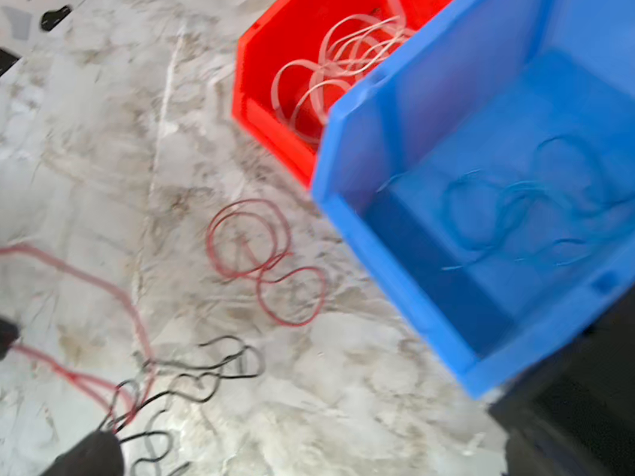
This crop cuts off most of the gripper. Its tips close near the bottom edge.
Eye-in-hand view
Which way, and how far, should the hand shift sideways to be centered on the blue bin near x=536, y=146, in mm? Right by 163 mm.
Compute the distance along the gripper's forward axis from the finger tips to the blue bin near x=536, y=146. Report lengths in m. 0.229 m.
